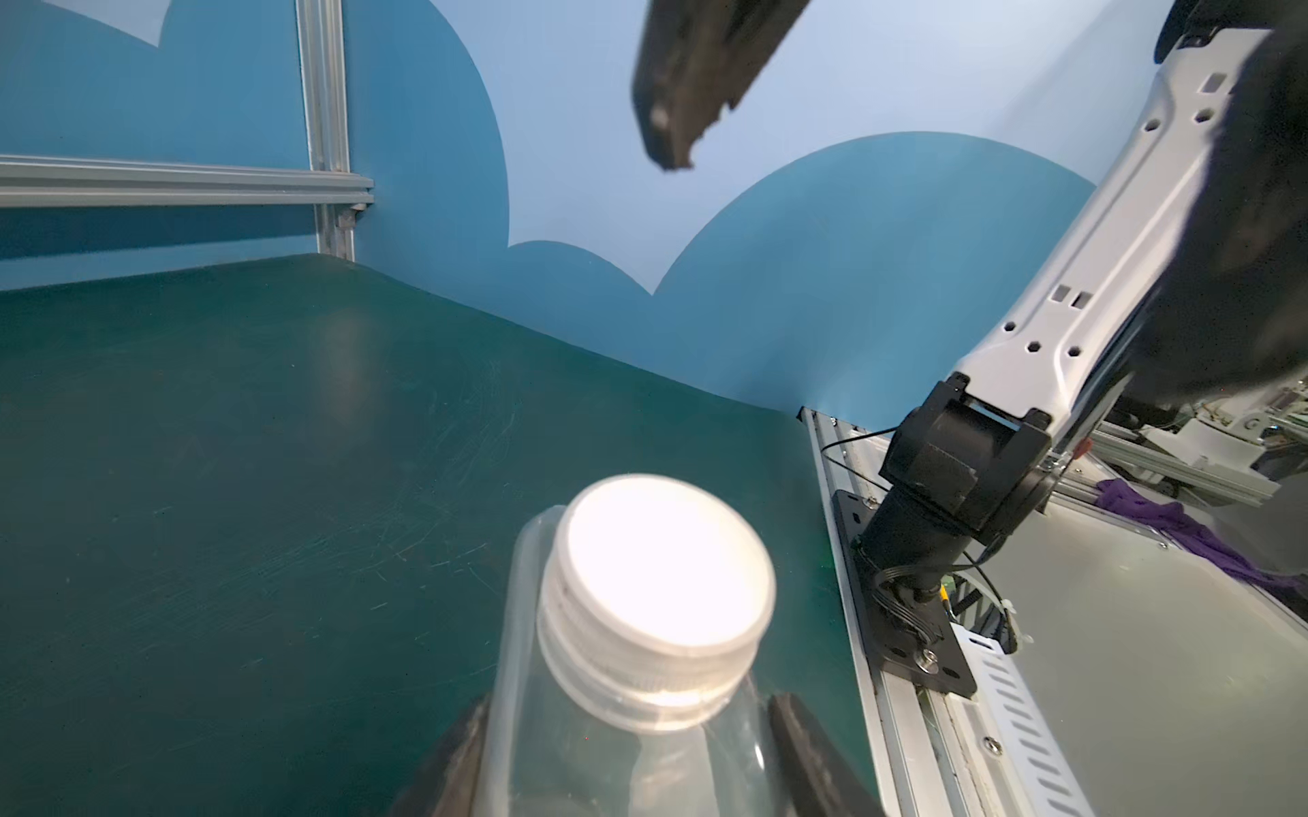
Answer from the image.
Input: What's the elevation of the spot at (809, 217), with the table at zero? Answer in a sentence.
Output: Relative to the table, the height of the spot at (809, 217) is 20.1 cm.
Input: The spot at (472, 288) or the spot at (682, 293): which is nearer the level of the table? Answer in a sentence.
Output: Of the spot at (472, 288) and the spot at (682, 293), the spot at (472, 288) is lower.
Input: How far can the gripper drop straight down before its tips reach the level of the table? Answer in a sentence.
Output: The fingertips are 12.2 cm off the table.
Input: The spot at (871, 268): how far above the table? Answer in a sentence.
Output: Relative to the table, the height of the spot at (871, 268) is 17.4 cm.
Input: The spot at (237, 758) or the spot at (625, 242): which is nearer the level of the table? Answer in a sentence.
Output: Of the spot at (237, 758) and the spot at (625, 242), the spot at (237, 758) is lower.
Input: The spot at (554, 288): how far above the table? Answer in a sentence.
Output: Measured up from the table, the spot at (554, 288) is at 3.8 cm.
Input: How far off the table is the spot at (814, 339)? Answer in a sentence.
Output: The spot at (814, 339) is 8.6 cm above the table.
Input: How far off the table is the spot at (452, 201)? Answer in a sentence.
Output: Measured up from the table, the spot at (452, 201) is at 9.5 cm.
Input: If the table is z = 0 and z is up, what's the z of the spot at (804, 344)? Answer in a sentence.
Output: The spot at (804, 344) is 7.6 cm above the table.
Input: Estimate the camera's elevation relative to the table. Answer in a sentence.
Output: The camera is 21.1 cm above the table.
